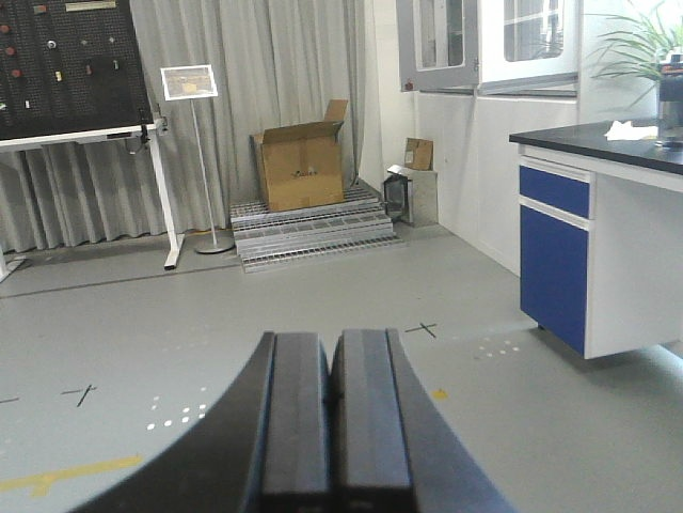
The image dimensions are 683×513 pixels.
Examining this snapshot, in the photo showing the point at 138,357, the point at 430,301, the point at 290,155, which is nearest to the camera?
the point at 138,357

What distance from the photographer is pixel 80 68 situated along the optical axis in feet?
9.24

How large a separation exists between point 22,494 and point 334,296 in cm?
144.1

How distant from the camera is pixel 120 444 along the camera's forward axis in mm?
1619

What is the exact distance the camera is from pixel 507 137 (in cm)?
248.4

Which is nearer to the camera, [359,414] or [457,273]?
[359,414]

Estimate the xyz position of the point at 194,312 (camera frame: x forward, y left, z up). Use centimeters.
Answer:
(250.0, 63.9, -37.8)

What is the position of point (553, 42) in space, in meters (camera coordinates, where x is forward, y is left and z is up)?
(1.878, -0.792, 0.675)

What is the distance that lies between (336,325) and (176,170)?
6.575 ft

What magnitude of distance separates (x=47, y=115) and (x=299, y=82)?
1.63 meters

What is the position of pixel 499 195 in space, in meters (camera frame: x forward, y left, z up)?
(2.655, -0.857, 0.190)

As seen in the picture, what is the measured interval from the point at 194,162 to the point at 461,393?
8.601 ft

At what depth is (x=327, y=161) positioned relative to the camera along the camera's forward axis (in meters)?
3.33

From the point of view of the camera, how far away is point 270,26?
3.59 metres

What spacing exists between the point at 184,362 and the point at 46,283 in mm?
1500

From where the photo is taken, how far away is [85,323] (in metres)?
2.50

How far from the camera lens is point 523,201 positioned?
189.8 centimetres

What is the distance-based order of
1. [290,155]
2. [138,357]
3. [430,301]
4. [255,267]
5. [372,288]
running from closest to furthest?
[138,357], [430,301], [372,288], [255,267], [290,155]

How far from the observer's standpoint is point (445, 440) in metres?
0.08

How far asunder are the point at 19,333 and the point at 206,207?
157.5 centimetres

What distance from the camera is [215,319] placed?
2.41 metres

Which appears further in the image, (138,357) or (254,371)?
(138,357)

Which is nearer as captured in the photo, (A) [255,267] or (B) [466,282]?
(B) [466,282]
